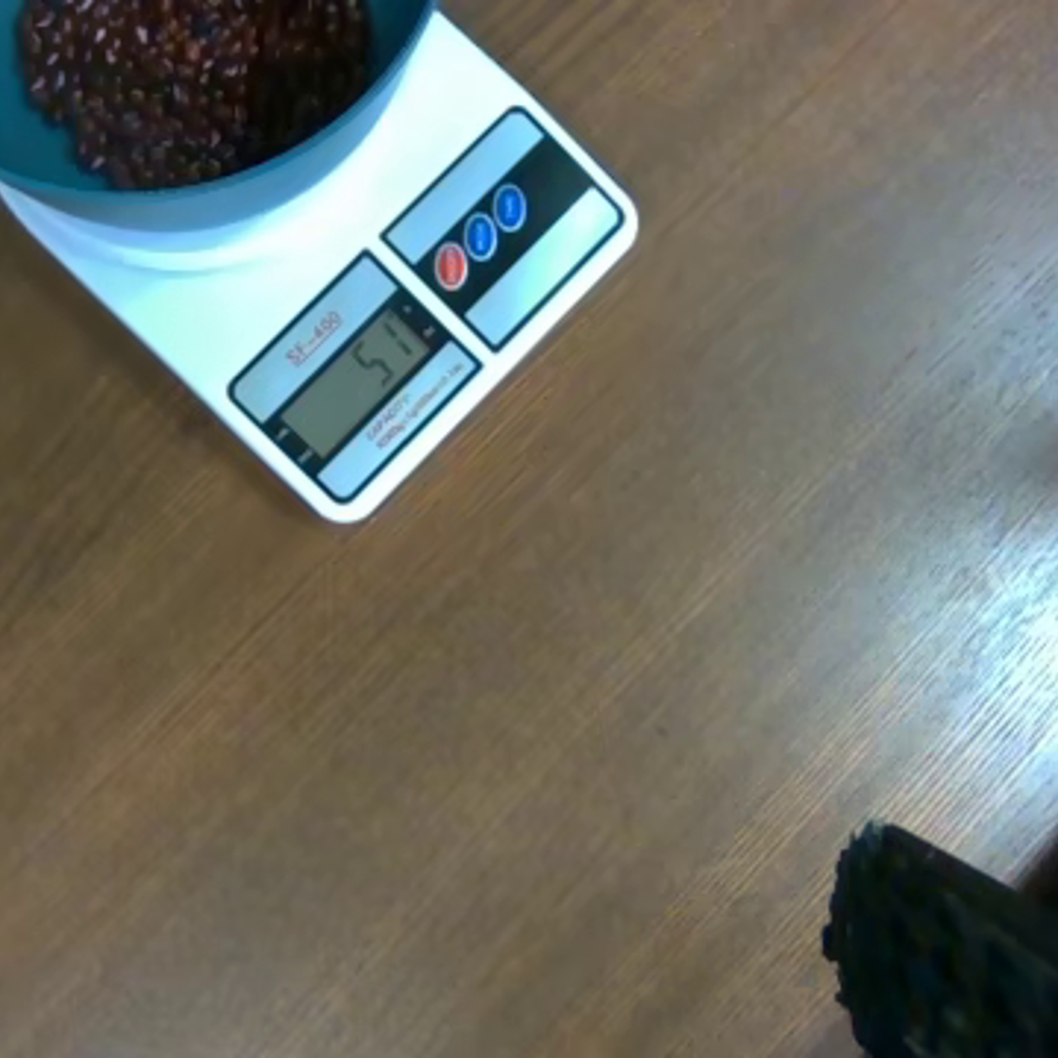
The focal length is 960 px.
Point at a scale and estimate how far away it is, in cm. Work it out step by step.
Location: (342, 312)
Edges: (167, 367), (481, 53)
Span in the image = √((481 - 167)² + (367 - 53)²) = 444 px
True span ≈ 15.3 cm
Depth = focal length × true span / span in the image = 960 × 15.3 / 444 = 33.1 cm
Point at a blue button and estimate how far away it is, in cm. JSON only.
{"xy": [506, 204], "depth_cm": 32.5}
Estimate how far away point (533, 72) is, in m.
0.351
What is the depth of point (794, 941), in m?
0.321
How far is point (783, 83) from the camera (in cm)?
35.2
